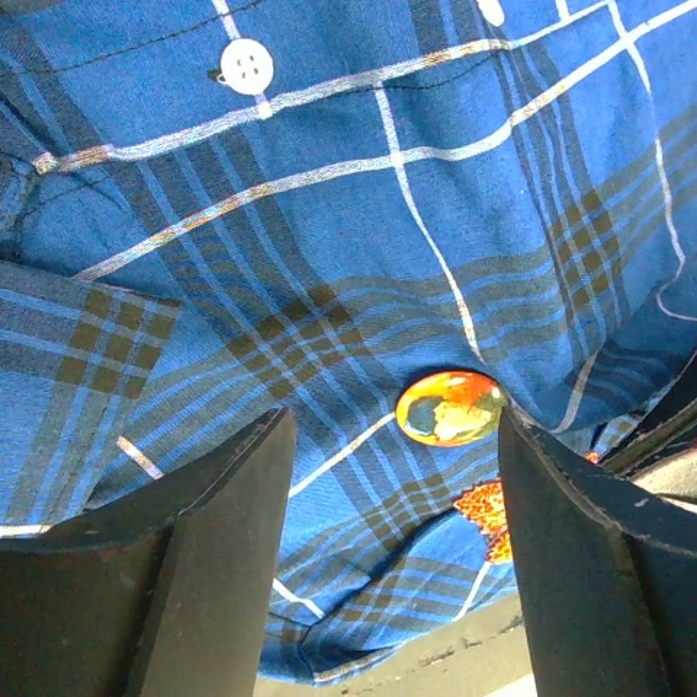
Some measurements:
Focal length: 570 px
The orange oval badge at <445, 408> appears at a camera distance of 22.1 cm.
